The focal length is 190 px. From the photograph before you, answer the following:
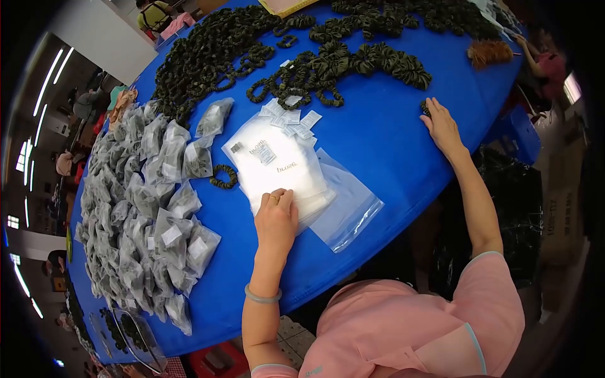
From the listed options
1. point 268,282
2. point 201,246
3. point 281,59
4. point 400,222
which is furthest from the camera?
point 281,59

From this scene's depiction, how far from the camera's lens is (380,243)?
35.9 cm

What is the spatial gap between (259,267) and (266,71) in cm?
52.8

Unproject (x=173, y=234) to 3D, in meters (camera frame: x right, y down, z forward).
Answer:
(-0.287, 0.096, 0.360)

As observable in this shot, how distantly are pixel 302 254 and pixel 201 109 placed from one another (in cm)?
53.3

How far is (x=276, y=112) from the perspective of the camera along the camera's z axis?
0.44 m

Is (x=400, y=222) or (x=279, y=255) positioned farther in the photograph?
(x=400, y=222)

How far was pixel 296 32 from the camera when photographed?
1.661 ft

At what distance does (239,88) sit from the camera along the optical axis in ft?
1.63

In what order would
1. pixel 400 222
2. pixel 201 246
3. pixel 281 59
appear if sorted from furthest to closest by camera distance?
pixel 281 59
pixel 201 246
pixel 400 222

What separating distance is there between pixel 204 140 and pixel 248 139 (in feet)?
0.40

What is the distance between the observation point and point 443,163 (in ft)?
1.16

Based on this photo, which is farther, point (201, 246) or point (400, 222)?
point (201, 246)

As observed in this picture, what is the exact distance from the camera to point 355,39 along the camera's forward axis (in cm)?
46.1

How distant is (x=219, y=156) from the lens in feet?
1.51

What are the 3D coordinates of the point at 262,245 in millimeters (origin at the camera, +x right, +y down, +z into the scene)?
(-66, 94, 322)

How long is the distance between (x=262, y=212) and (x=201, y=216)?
210mm

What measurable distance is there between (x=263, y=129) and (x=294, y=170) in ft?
0.45

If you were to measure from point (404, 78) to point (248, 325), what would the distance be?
0.68 meters

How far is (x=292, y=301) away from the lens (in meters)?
0.37

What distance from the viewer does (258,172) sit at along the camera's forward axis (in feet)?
1.39

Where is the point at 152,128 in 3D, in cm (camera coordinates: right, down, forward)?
(-47.9, -20.3, 46.1)

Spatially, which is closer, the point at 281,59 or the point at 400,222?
the point at 400,222
